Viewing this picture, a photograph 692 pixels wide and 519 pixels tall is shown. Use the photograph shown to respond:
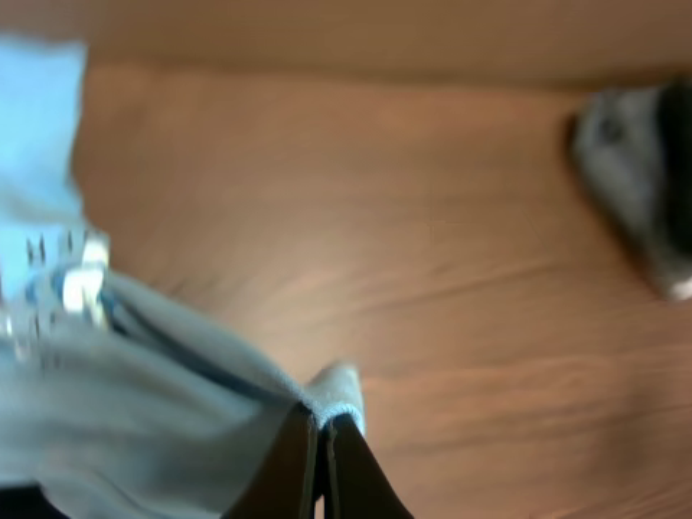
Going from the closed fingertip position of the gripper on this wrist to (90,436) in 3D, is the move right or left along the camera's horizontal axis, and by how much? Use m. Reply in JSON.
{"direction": "left", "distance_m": 0.189}

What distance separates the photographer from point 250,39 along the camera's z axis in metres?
0.52

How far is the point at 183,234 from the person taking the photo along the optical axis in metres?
0.49

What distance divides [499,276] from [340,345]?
220 mm

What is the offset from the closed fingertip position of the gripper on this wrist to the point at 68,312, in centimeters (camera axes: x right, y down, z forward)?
(-22.4, 1.0, 28.0)

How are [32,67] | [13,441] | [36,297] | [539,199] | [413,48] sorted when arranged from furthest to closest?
[539,199], [413,48], [32,67], [36,297], [13,441]

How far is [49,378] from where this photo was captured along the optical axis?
0.35 meters

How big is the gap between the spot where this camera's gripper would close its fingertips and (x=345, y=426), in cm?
1.7

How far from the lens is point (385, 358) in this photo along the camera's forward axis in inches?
20.30

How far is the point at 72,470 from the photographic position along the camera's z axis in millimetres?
339

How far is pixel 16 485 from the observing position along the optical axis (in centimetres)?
34.3

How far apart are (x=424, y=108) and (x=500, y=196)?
0.493ft

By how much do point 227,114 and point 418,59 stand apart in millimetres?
256

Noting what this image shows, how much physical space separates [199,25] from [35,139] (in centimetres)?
20.6

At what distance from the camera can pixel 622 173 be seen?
0.61m

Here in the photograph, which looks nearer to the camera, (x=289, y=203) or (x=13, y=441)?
(x=13, y=441)

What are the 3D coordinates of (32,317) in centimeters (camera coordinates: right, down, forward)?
(-25.5, 4.8, 36.6)

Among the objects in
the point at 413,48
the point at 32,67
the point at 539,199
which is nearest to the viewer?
the point at 32,67

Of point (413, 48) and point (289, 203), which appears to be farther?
point (413, 48)

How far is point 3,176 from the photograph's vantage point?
0.43 metres

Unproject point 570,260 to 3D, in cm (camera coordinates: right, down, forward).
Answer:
(28.9, 0.1, 61.8)

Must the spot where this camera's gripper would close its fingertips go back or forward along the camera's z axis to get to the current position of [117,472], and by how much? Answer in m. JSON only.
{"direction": "forward", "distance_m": 0.240}

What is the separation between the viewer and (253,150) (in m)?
0.53

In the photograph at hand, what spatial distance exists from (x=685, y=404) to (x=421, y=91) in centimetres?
52.5

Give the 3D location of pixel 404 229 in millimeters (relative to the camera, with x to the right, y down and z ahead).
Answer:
(69, -35, 561)

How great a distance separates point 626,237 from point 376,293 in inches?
14.73

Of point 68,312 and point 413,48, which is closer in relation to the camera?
point 68,312
